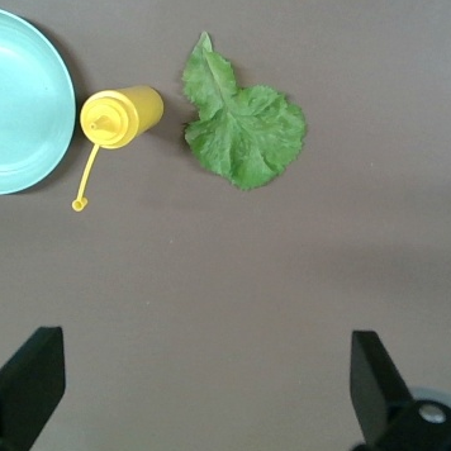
Out of the ruffled green lettuce leaf at (243, 126) and the yellow squeeze bottle at (124, 115), which is closer to the end effector? Answer: the yellow squeeze bottle
